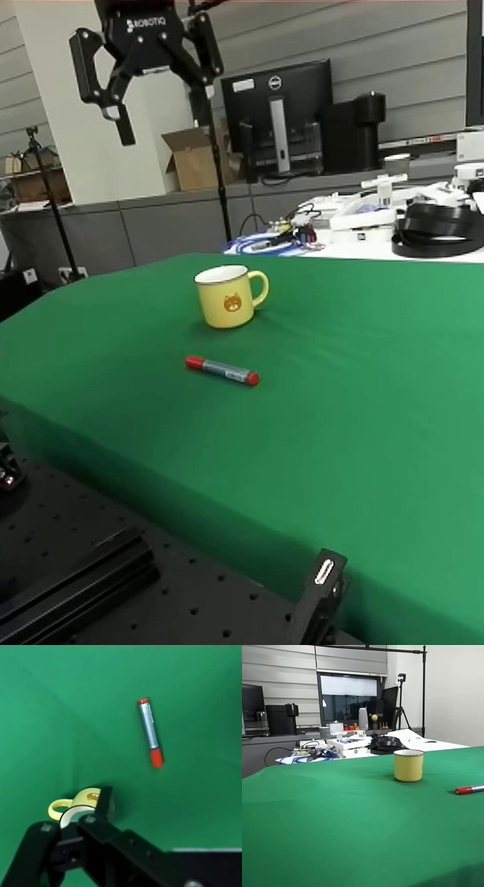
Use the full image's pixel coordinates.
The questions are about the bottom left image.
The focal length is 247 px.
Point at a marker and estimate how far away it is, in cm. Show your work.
Position in the image: (149, 728)
Edges: (143, 698), (158, 767)
Size in the image = sqrt((158 - 143)**2 + (767 - 698)**2) = 71 px
Actual size ~ 12.8 cm
Distance = focal length * actual size / size in the image = 247 * 12.8 / 71 = 44.5 cm
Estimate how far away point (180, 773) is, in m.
0.485
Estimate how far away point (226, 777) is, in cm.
48.3
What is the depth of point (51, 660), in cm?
42.5
